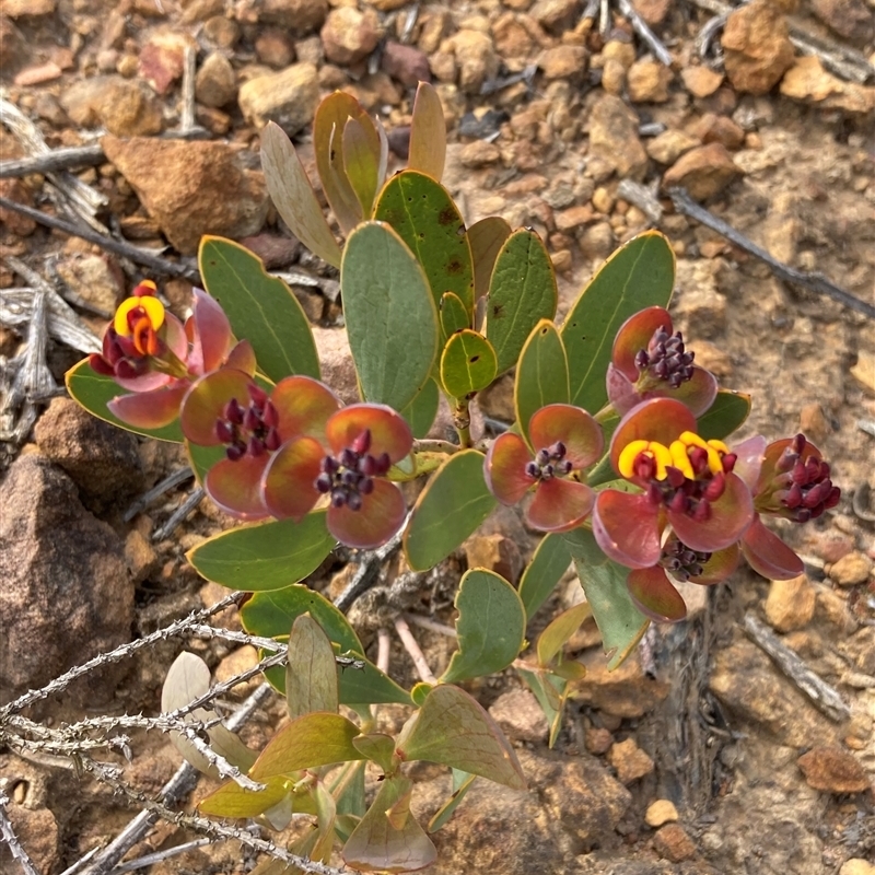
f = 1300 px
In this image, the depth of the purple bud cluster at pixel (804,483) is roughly 31.0 centimeters.
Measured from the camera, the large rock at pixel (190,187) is 45.2 centimeters away.
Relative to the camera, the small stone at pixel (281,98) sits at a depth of 49.2 centimeters.
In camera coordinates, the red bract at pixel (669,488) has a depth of 29.6 centimeters.
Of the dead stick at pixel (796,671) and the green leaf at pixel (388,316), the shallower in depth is the green leaf.
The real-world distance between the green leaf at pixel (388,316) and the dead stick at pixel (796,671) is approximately 20.2 centimeters.
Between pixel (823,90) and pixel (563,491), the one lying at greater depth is pixel (823,90).
